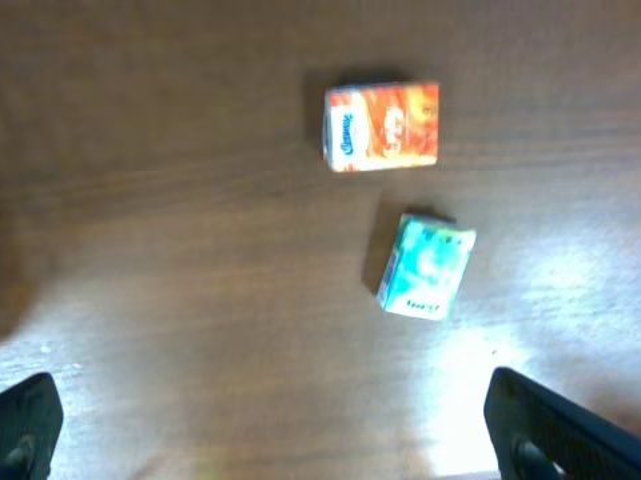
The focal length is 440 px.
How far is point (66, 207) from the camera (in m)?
0.326
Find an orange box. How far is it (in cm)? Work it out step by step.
Pixel: (379, 128)
Opposite edges: (323, 128), (437, 128)
Apparent span = 437 - 323 = 114 px
True span ~ 7.8 cm
Depth = focal length * true span / apparent span = 440 * 7.8 / 114 = 30.1 cm
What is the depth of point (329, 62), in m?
0.306
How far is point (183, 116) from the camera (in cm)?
31.1
